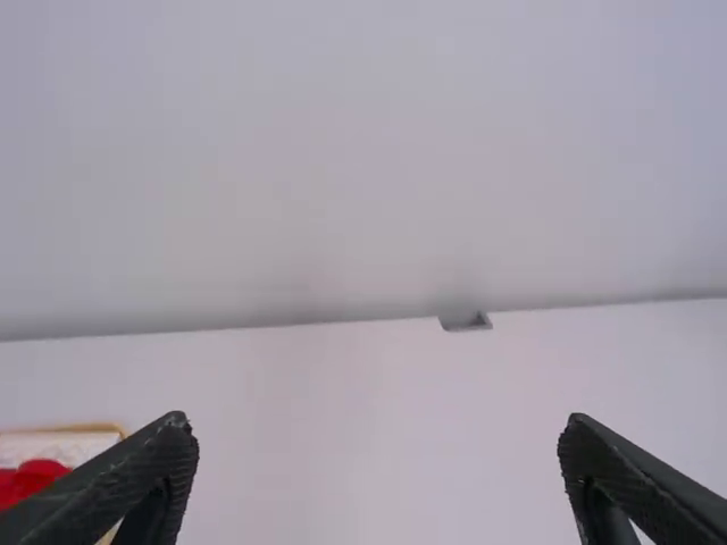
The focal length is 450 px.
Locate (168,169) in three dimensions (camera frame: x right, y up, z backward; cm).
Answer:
(-19.8, 10.4, -42.6)

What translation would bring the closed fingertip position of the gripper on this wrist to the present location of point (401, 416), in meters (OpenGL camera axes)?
(0.027, -0.103, -0.342)

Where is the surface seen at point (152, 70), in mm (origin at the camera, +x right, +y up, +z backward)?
(-190, 177, -378)

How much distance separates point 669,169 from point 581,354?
25.2 centimetres

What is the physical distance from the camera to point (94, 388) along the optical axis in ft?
1.407

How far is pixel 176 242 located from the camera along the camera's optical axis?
47.0 cm

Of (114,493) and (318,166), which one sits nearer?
(114,493)

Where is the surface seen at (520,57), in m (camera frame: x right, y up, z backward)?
(0.145, 0.216, -0.432)

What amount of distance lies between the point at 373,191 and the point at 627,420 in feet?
1.171

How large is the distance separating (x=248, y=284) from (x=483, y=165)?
299mm

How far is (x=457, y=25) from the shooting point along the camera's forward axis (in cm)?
40.6

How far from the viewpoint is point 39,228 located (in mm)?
432

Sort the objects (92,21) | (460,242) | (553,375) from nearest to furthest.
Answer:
(92,21) → (553,375) → (460,242)

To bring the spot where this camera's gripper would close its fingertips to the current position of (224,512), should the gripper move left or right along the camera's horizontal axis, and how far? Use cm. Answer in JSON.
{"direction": "left", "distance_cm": 11.7}

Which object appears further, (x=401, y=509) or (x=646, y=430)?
(x=646, y=430)

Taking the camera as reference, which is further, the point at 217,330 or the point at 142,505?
the point at 217,330

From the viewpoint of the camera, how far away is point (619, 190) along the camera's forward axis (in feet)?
1.777

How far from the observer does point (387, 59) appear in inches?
16.16

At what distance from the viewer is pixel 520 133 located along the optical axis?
1.559 ft

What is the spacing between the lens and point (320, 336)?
1.707ft

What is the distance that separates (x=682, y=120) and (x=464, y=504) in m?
0.482

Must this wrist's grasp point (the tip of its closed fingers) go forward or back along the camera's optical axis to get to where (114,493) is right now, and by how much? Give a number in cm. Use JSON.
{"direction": "back", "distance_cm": 2.8}

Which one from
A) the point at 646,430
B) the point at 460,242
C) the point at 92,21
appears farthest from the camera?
the point at 460,242

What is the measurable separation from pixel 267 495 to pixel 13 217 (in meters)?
0.356

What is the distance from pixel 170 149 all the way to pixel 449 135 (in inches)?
10.84

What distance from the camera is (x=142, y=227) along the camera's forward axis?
45.4 centimetres

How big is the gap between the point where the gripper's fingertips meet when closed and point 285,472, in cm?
32.1
